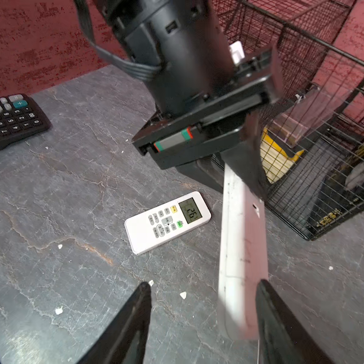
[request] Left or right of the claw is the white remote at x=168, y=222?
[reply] The answer is left.
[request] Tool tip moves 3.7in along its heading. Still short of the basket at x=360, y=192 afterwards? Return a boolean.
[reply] True
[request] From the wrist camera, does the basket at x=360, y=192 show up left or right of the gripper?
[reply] Should be right.
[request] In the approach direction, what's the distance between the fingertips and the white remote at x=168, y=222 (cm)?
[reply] The white remote at x=168, y=222 is 19.5cm ahead.
